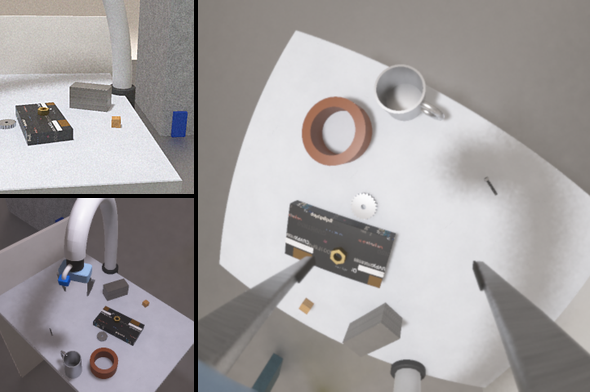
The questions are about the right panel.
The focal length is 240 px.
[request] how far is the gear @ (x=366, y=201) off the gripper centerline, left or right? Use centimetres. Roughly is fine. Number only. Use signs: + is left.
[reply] +9
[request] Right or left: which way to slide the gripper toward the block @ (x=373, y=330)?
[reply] left
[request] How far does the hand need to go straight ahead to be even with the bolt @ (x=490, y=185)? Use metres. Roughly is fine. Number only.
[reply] 0.29
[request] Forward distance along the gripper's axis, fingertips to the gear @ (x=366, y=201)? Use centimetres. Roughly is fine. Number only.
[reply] 29
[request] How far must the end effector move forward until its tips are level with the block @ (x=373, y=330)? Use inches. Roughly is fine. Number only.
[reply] 9
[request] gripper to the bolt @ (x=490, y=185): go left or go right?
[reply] right
